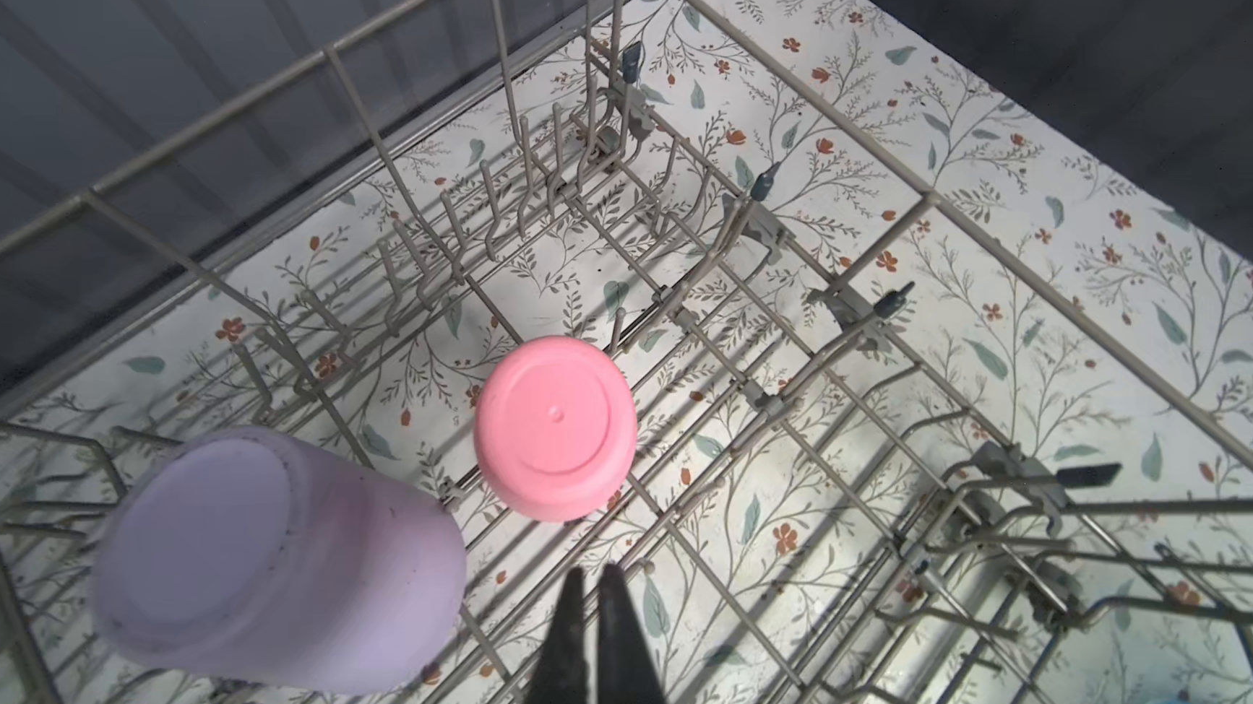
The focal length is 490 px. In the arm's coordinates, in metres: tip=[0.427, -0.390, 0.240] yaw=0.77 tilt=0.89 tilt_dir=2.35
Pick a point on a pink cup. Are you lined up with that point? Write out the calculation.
Pink cup: pixel (280, 570)
Where the gripper would land if lowered straight down: (591, 567)
Offset right in the image ≈ -0.087 m
Offset up in the image ≈ 0.004 m
Image right, in the arm's axes = (cos(yaw), sin(yaw)) = (cos(0.77), sin(0.77)) = (0.718, 0.696)
Image up, in the arm's axes = (-sin(yaw), cos(yaw)) = (-0.696, 0.718)
Move = offset right × image right + offset up × image up = -0.087 × (0.718, 0.696) + 0.004 × (-0.696, 0.718) = (-0.065, -0.058) m
New position = tip + move = (0.427, -0.390) + (-0.065, -0.058) = (0.362, -0.448) m
Length of the move = √((-0.065)² + (-0.058)²) = 0.087 m
Lined up (within 0.02 m)? 0.087 ≥ 0.02, so no
